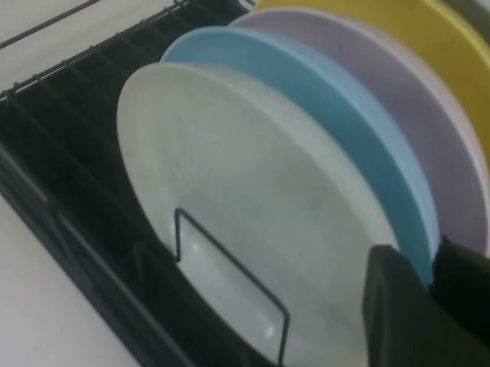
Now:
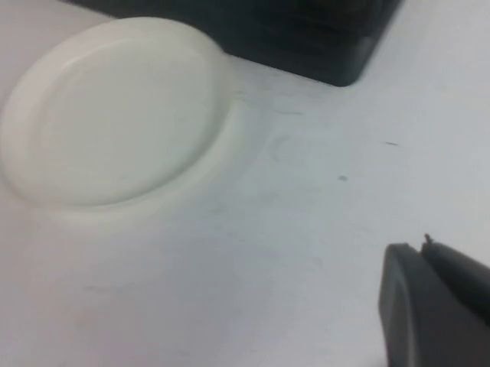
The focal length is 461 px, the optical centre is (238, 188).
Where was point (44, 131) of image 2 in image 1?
out of view
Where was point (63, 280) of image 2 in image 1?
out of view
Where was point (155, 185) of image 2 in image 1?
out of view
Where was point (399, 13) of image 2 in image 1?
out of view
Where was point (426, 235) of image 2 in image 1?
out of view
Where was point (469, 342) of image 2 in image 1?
on the gripper
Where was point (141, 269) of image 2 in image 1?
out of view
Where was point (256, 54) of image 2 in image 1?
out of view
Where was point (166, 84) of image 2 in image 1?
out of view
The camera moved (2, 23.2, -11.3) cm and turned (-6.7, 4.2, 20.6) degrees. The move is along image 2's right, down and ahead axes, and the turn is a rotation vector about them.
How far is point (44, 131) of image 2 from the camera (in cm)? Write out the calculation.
In image 1: out of view, so can't triangulate
Depth ≈ 39.2 cm
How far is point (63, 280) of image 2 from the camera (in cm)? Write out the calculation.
In image 1: out of view, so can't triangulate
Depth ≈ 32.4 cm
